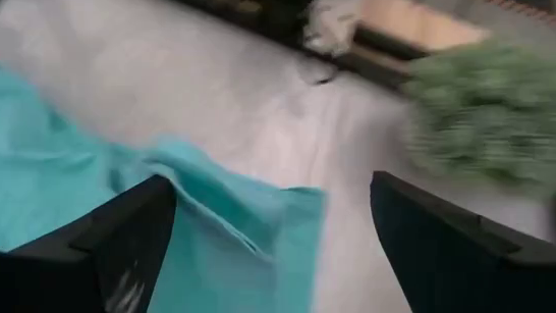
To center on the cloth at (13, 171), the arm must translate left.
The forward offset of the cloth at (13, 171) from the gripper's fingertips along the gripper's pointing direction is 6.7 in.
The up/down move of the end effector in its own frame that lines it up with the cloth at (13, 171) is 3.3 in down.
